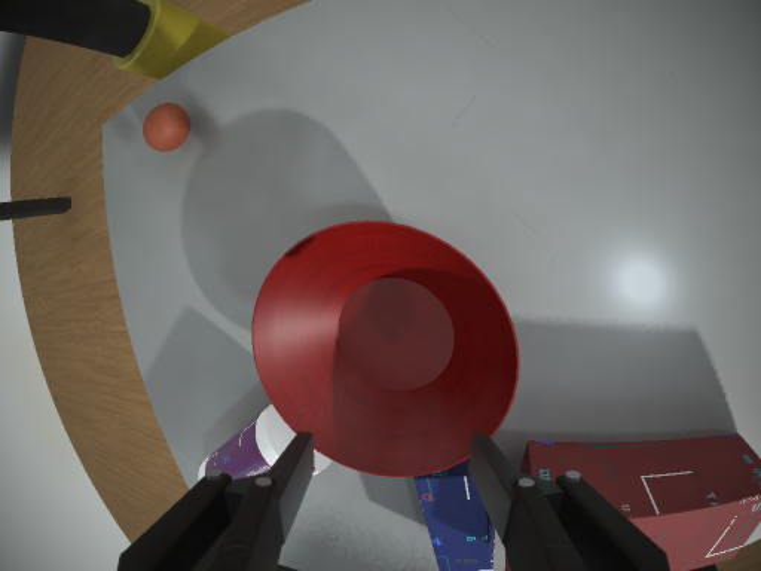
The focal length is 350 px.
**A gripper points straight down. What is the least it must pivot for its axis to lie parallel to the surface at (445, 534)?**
90°

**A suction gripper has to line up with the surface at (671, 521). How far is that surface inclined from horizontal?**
1°

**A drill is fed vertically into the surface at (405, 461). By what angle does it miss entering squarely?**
58°

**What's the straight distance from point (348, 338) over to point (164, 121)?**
22.3 cm

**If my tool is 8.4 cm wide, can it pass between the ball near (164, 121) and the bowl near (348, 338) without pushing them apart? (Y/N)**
Y

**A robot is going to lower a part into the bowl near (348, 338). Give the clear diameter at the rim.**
15.1 cm

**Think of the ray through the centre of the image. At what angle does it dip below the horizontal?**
70°

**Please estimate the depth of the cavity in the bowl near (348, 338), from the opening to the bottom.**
4.9 cm

